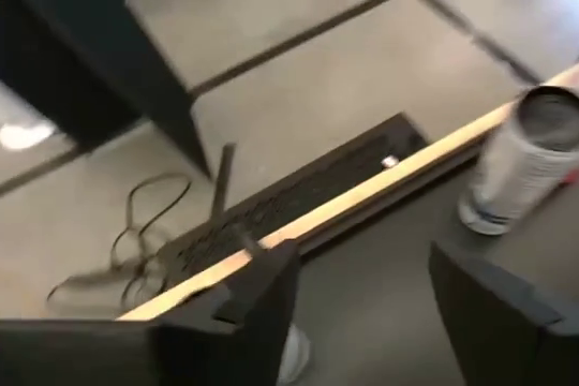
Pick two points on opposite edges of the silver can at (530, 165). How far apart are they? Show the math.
Actual size ≈ 6.0 cm
Endpoints: (492, 134), (555, 185)
Size in the image = √((555 - 492)² + (185 - 134)²) = 81 px
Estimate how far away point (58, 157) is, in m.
1.63
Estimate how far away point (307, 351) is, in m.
0.32
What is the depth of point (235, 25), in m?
1.91
